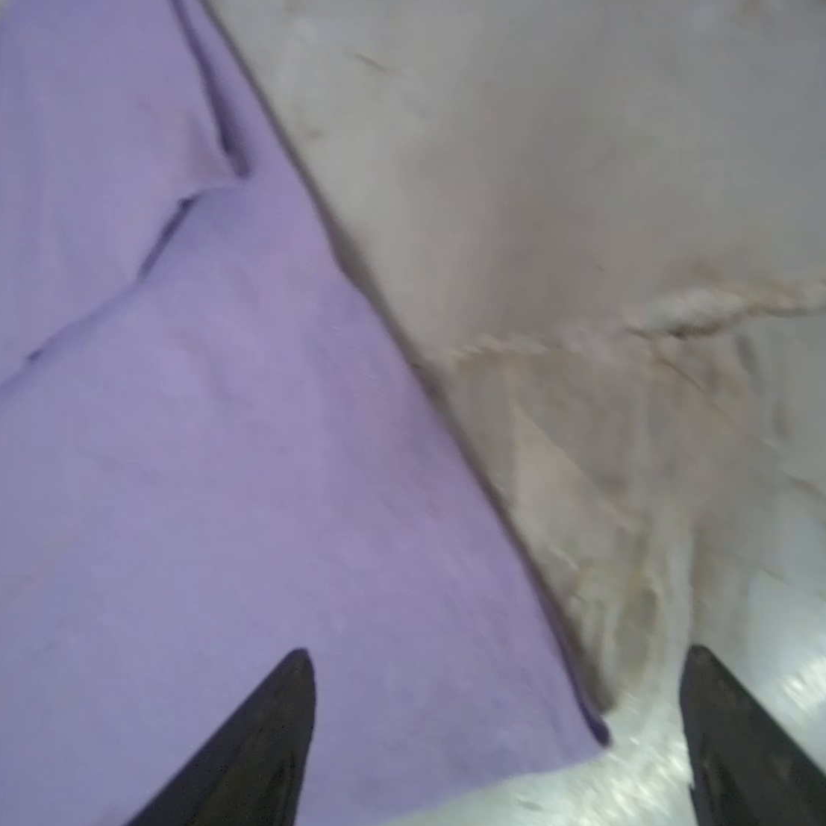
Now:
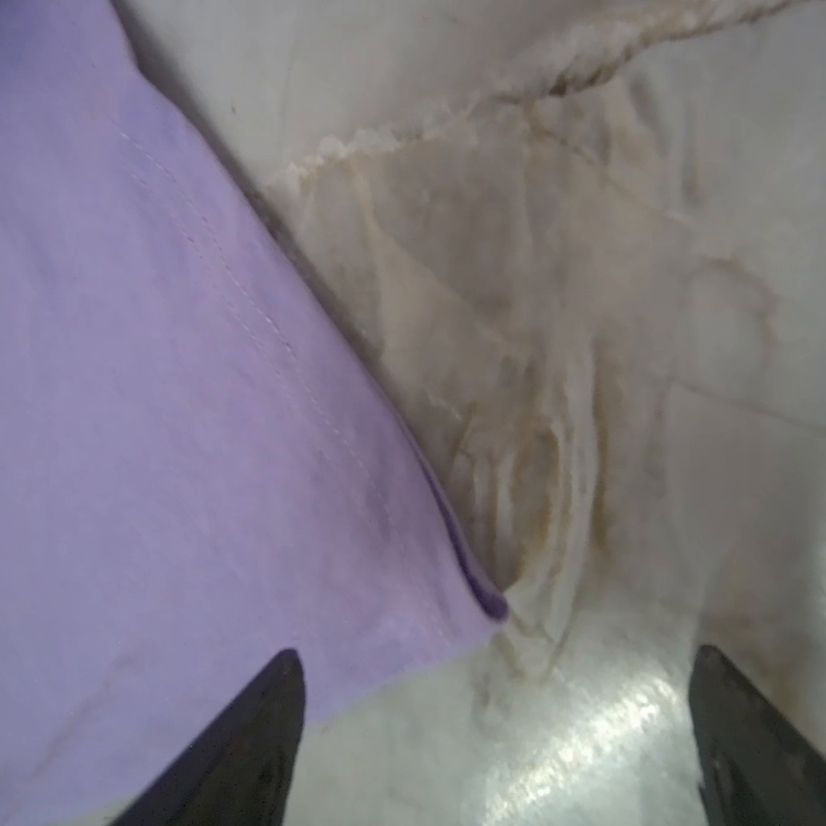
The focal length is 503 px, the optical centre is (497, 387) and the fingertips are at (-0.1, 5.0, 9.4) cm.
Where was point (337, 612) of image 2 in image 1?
[455, 716]
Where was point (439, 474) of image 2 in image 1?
[555, 611]
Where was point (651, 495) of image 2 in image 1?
[734, 654]
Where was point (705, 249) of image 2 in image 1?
[789, 471]
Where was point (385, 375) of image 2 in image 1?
[515, 524]
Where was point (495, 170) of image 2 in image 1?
[622, 383]
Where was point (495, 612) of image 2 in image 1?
[602, 738]
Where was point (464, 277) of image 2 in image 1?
[589, 459]
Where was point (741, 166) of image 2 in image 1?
[821, 415]
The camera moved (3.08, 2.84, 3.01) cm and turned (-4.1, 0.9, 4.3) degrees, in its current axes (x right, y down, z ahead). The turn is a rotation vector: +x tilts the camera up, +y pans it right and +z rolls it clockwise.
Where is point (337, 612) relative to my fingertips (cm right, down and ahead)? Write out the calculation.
Same point in image 1: (455, 716)
Lens distortion: small
Corrected for the turn = (455, 716) rotated by (4.1, -0.9, -4.3) degrees = (471, 670)
Shift in x = 471 − 337 = 134 px
Pixels from centre = 471 − 497 = -26 px
Depth = (focal length × move right − pixels from centre × move ahead) ÷ shift = (503 × 3.08 − (-26) × 3.01) ÷ 134 = (1549.24 − (-78.26)) ÷ 134 = 1627.5 ÷ 134 = 12.1 cm
Right of the camera ≈ -3.9 cm
Down from the camera ≈ 5.1 cm
From the fingertips = (right, down, depth) − fingertips = (-3.9, 5.1, 12.1) − (-0.1, 5.0, 9.4) = (-3.8, 0.1, 2.7) cm
Would the fingertips close on that exact spot? no
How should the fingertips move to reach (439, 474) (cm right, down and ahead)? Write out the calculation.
Same point in image 1: (555, 611)
Lens distortion: small
Corrected for the turn = (555, 611) rotated by (4.1, -0.9, -4.3) degrees = (560, 564)
Shift in x = 560 − 439 = 121 px
Pixels from centre = 560 − 497 = 63 px
Depth = (focal length × move right − pixels from centre × move ahead) ÷ shift = (503 × 3.08 − 63 × 3.01) ÷ 121 = (1549.24 − 189.63) ÷ 121 = 1359.61 ÷ 121 = 11.2 cm
Right of the camera = (x − centre x) × depth ÷ focal length = (439 − 497) × 11.2 ÷ 503 = -1.3 cm
Down from the camera = (y − centre y) × depth ÷ focal length = (474 − 387) × 11.2 ÷ 503 = 1.9 cm
From the fingertips = (right, down, depth) − fingertips = (-1.3, 1.9, 11.2) − (-0.1, 5.0, 9.4) = (-1.2, -3.1, 1.8) cm
Would the fingertips close on that exact spot? no
